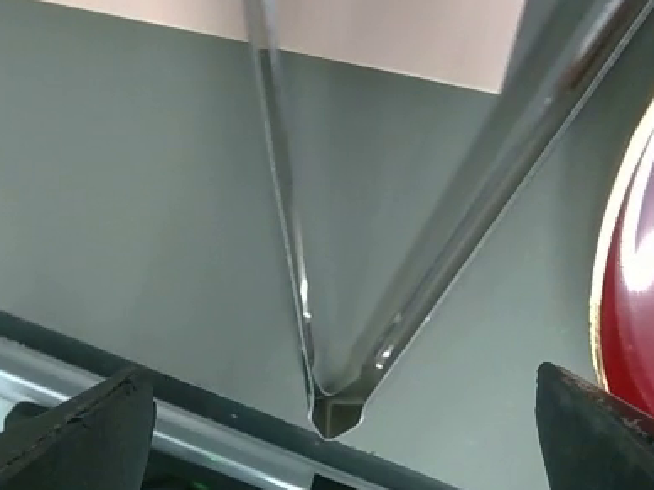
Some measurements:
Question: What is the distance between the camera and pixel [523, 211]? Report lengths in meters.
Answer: 0.224 meters.

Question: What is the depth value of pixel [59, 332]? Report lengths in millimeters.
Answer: 293 millimeters.

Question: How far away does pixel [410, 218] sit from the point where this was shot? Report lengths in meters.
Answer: 0.233 meters.

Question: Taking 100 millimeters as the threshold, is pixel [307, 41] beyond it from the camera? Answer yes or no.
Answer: Yes.

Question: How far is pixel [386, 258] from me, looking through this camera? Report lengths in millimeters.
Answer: 243 millimeters.

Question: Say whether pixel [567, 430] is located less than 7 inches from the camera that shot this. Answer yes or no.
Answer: Yes.

